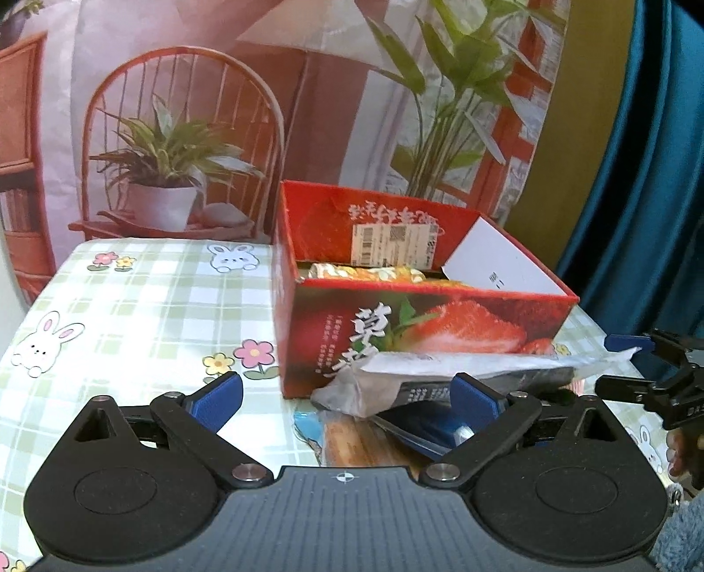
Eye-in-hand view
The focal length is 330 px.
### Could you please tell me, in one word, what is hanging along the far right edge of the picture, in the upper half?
Curtain

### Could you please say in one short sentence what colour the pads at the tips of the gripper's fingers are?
The pads on the gripper's fingertips are dark blue.

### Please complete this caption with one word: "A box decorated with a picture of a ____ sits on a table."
Strawberry

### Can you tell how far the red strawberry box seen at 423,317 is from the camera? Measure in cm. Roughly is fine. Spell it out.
twenty-five centimetres

